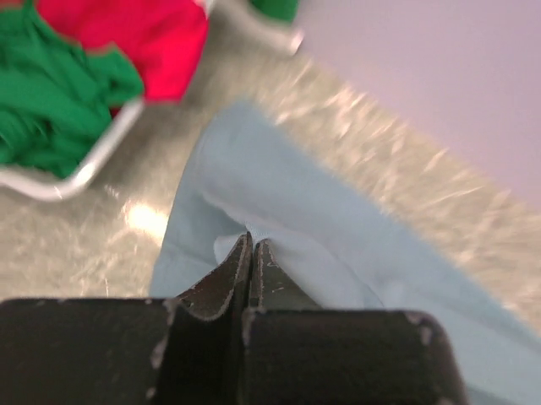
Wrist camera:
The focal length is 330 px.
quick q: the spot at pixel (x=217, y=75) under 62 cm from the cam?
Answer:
Yes
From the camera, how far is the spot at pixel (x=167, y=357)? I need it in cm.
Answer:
Around 3.6 cm
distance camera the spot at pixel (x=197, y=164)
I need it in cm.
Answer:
Around 44.7 cm
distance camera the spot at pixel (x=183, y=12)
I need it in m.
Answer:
Around 0.344 m
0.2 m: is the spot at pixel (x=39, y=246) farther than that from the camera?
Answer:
Yes
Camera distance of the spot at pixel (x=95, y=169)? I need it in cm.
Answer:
Around 32.2 cm
